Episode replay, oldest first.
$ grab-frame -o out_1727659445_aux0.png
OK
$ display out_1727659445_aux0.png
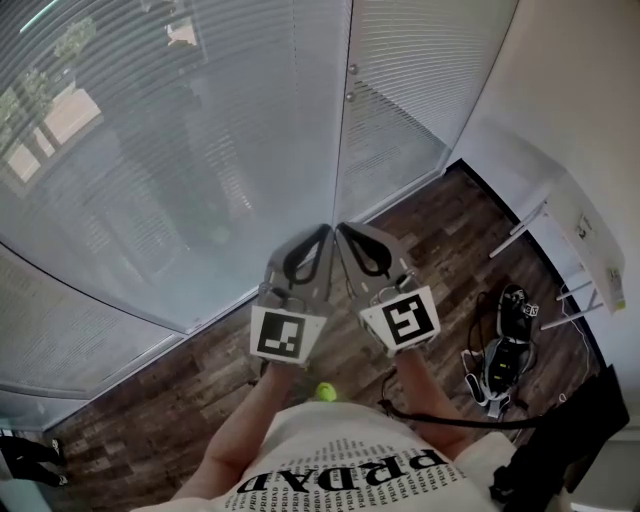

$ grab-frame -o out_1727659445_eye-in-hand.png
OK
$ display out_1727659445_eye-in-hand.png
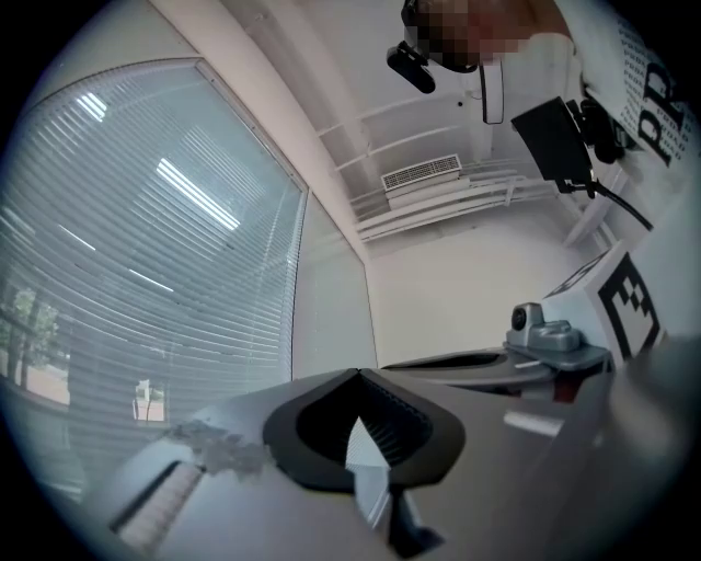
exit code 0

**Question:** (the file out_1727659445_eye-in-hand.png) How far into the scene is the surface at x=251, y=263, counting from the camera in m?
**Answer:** Roughly 0.54 m from the viewpoint.

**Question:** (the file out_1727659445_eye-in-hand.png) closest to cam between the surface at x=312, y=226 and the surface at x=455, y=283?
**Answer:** That would be the surface at x=312, y=226.

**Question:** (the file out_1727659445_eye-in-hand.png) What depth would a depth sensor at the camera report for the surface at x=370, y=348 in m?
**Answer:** Close to 1.55 m.

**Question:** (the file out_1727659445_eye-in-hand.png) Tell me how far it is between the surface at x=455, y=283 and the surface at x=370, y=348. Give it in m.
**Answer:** approx 1.25 m

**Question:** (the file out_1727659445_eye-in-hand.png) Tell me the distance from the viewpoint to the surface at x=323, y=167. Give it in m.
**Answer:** 1.53 m.

